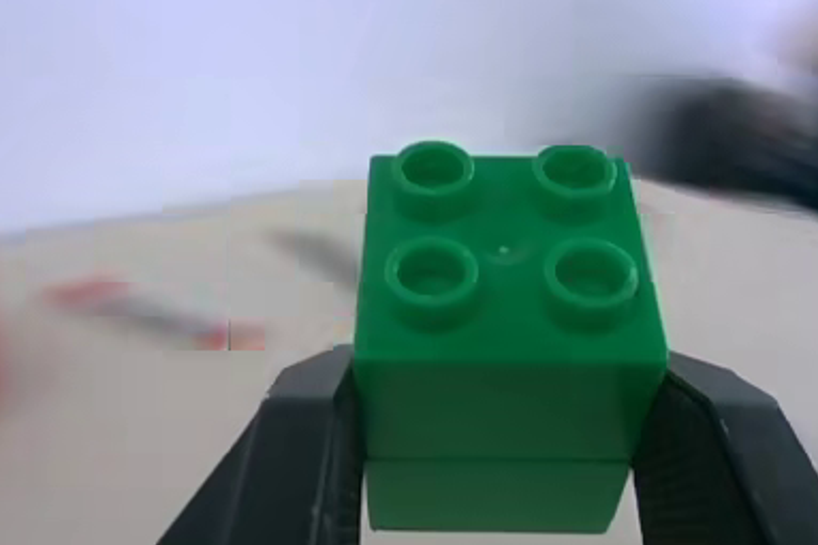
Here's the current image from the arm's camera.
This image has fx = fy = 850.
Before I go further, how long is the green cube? 0.047 m
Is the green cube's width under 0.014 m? no
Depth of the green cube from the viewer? 0.087 m
